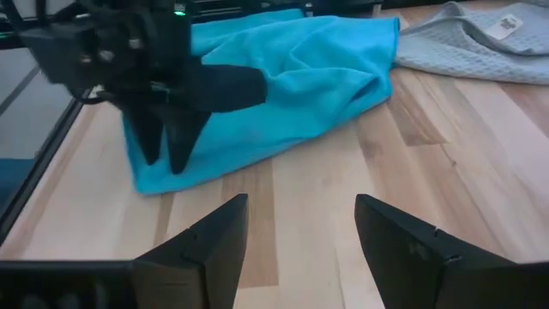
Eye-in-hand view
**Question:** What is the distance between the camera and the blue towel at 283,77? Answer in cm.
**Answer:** 27.9

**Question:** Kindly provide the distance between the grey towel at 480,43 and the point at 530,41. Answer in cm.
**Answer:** 5.1

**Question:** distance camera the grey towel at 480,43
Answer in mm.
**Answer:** 354

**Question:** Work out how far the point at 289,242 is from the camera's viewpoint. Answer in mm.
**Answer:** 218

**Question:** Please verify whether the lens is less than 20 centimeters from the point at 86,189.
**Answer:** No.

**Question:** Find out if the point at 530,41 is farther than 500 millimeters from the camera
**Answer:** No.

